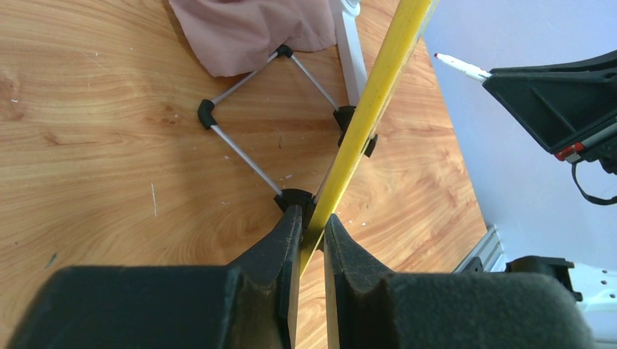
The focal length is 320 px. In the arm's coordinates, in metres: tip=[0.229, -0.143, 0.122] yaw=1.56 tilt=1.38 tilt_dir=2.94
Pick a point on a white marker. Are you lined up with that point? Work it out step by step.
White marker: pixel (476, 73)
Spot straight below the gripper: (198, 250)
Gap right in the image ≈ 0.144 m
Gap up in the image ≈ 0.153 m
Image right, in the arm's axes = (cos(yaw), sin(yaw)) = (cos(1.56), sin(1.56)) = (0.011, 1.000)
Image up, in the arm's axes = (-sin(yaw), cos(yaw)) = (-1.000, 0.011)
Move = gap right · image right + gap up · image up = 0.144 · (0.011, 1.000) + 0.153 · (-1.000, 0.011) = (-0.151, 0.146) m
New position = tip + move = (0.229, -0.143) + (-0.151, 0.146) = (0.078, 0.003) m
Distance to move = √((-0.151)² + 0.146²) = 0.210 m
Lined up (within 0.02 m)? 0.210 ≥ 0.02, so no
